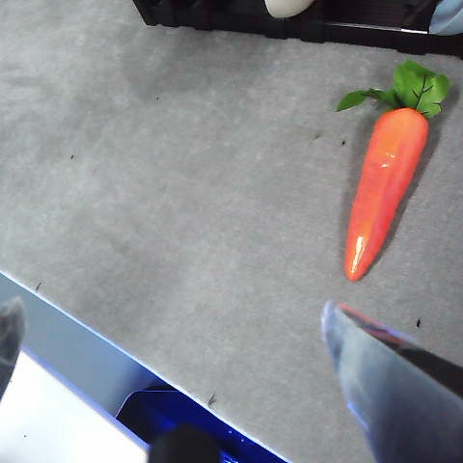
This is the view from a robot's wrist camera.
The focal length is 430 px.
Report fingertip-to-carrot located at (419, 89) range. (Unit: mm) Roughly is fine. Use a full sentence.
Measured at the fingertips, my distance to the carrot located at (419, 89) is 321 mm.
